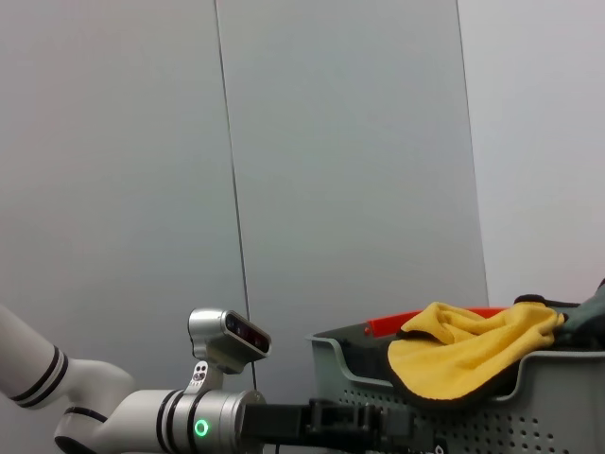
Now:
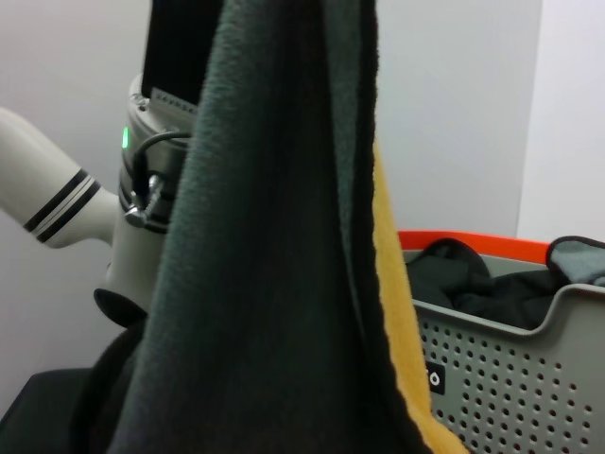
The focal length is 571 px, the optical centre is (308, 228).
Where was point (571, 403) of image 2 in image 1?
[552, 450]
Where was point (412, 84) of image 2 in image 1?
[371, 188]
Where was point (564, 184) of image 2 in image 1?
[519, 251]
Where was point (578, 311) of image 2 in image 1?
[540, 373]
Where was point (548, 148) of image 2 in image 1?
[498, 221]
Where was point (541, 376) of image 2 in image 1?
[524, 432]
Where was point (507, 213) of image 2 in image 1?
[476, 283]
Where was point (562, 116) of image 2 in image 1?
[504, 193]
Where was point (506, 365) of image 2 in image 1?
[495, 428]
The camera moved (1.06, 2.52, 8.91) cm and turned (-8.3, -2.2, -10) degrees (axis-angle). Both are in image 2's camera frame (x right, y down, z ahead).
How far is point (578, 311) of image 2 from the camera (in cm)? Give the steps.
Match in image 1: (540, 373)
Lens distortion: small
With the camera's turn undone = (540, 373) rotated by (8.3, 2.2, 10) degrees = (537, 328)
Parallax in x = 537 - 578 = -41 px
Pixels from centre = 537 - 308 = 229 px
Depth = (focal length × move right - pixels from centre × move ahead) / parallax = (571 × 1.06 - 229 × 8.91) / (-41) = (605.26 - 2040.39) / (-41) = -1435.13 / (-41) = 35.0 cm
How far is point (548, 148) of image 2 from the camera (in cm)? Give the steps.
Match in image 1: (498, 221)
Lens distortion: small
With the camera's turn undone = (498, 221) rotated by (8.3, 2.2, 10) degrees = (530, 173)
Parallax in y = 173 - 148 = 25 px
Pixels from centre = 173 - 228 = -55 px
Depth = (focal length × move down - pixels from centre × move ahead) / parallax = (571 × 2.52 - (-55) × 8.91) / 25 = (1438.92 - (-490.05)) / 25 = 1928.97 / 25 = 77.2 cm
